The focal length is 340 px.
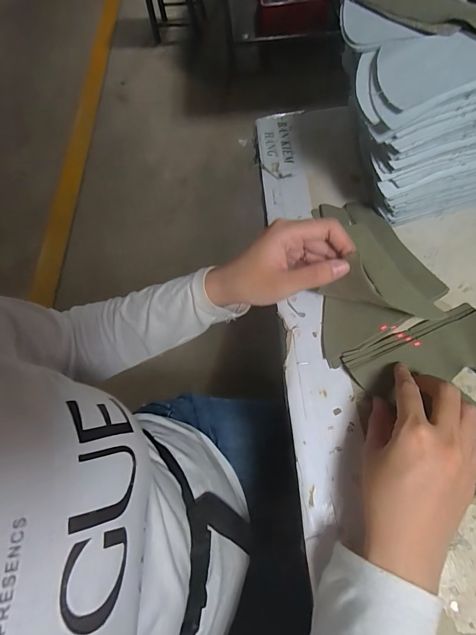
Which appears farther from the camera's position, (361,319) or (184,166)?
(184,166)

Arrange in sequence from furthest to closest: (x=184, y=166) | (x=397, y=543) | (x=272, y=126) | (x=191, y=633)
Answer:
(x=184, y=166) > (x=272, y=126) > (x=191, y=633) > (x=397, y=543)

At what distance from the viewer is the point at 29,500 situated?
0.184 m

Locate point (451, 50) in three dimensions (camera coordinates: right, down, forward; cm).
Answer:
(15.5, -19.4, 21.0)

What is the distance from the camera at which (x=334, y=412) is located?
30.7 cm

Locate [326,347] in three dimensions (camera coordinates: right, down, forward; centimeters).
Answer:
(8.8, 2.5, 32.3)

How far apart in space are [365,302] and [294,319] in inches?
2.87

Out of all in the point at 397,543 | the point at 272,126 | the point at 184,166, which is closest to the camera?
the point at 397,543

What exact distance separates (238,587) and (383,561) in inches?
8.77

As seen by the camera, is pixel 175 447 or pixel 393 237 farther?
pixel 175 447

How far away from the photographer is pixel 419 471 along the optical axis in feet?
0.710

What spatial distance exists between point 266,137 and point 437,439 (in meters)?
0.415

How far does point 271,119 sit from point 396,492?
46.8 cm

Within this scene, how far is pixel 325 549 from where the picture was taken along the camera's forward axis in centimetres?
27.0

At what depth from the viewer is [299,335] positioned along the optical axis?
0.336 m

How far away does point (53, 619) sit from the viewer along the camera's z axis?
7.02 inches

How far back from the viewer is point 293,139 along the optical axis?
44.2 centimetres

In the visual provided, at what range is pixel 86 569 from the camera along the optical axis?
7.63 inches

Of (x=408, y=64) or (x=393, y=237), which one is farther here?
(x=393, y=237)

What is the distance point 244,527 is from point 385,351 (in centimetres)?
24.7

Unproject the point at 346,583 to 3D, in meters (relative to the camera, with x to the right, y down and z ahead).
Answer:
(0.071, 0.164, 0.227)

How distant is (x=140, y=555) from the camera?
23.3cm

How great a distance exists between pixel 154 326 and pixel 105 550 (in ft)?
0.568
